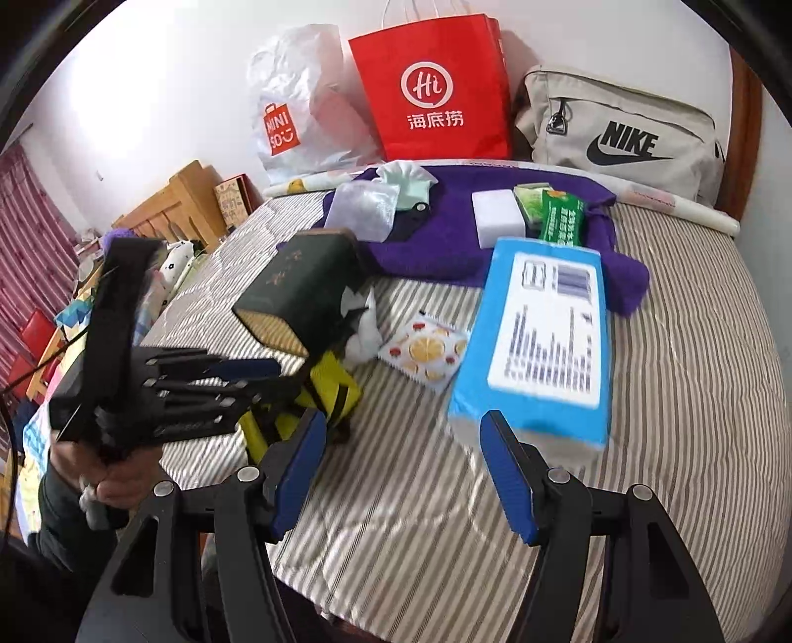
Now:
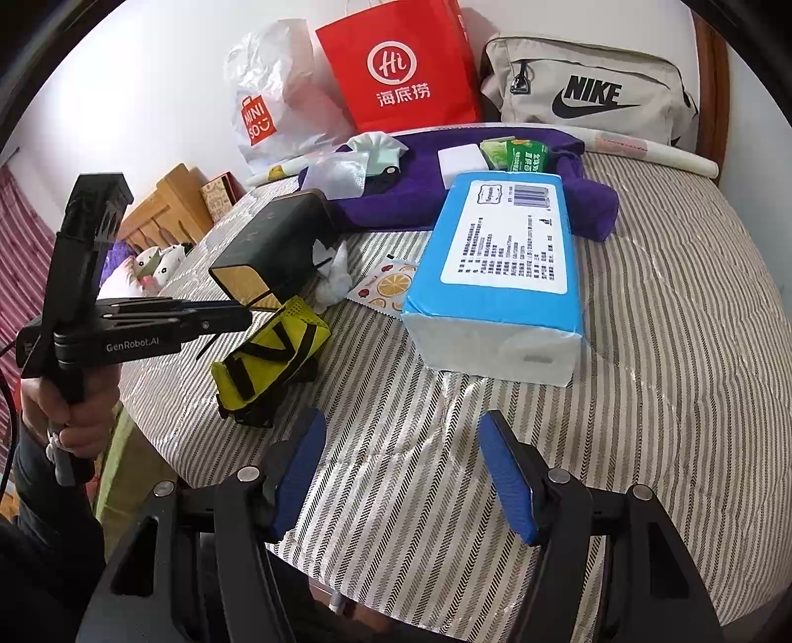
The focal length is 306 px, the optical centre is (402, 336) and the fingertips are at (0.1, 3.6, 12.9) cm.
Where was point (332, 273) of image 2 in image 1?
[361, 326]
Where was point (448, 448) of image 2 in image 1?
[473, 518]
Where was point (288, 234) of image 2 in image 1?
[317, 282]
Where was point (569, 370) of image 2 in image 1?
[586, 461]
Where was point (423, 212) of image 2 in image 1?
[457, 267]
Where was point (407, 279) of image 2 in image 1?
[440, 346]
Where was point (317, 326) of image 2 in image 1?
[349, 388]
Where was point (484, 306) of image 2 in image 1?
[526, 414]
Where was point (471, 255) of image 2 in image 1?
[517, 355]
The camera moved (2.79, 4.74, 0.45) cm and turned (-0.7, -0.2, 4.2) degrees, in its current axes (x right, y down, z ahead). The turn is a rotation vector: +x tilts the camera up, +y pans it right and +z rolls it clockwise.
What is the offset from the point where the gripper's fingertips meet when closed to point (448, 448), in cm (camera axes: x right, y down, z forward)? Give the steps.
In image 1: (473, 518)
Lens distortion: too large to triangulate
Estimated depth ≈ 16.1 cm
Right of the camera ≈ 2.6 cm
Down from the camera ≈ 6.3 cm
Offset = (right, down, depth) - fingertips = (2.6, 6.3, 16.1) - (0.1, 3.6, 12.9) = (2.5, 2.7, 3.2) cm
Between the fingers? no
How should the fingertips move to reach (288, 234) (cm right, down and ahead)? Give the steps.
In image 1: (317, 282)
Lens distortion: too large to triangulate
Estimated depth ≈ 25.1 cm
Right of the camera ≈ -10.3 cm
Down from the camera ≈ -9.2 cm
Offset = (right, down, depth) - fingertips = (-10.3, -9.2, 25.1) - (0.1, 3.6, 12.9) = (-10.4, -12.8, 12.2) cm
Between the fingers? no
